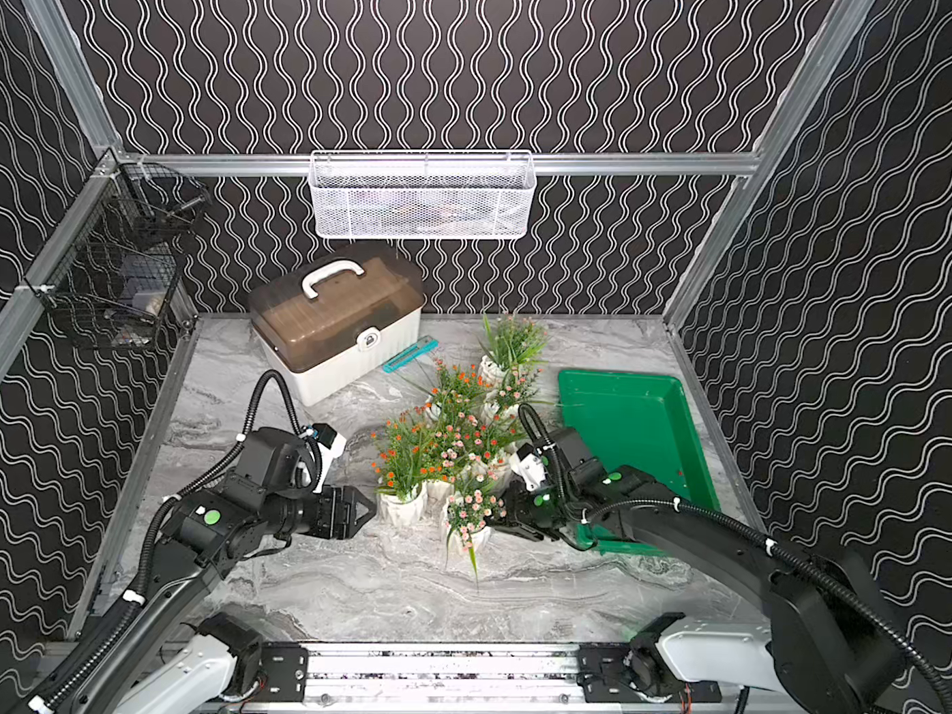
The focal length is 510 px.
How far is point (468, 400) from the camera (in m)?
0.862
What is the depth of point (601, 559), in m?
0.868
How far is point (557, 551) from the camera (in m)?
0.877
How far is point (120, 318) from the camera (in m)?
0.827
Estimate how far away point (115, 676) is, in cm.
43.0
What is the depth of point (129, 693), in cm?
53.3
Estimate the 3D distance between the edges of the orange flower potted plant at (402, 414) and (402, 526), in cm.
19.1
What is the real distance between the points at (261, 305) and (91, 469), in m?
0.414
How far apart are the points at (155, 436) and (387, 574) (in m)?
0.573
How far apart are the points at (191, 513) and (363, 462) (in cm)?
49.0
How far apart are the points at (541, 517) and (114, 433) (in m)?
0.792
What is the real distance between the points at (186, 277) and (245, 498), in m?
0.781
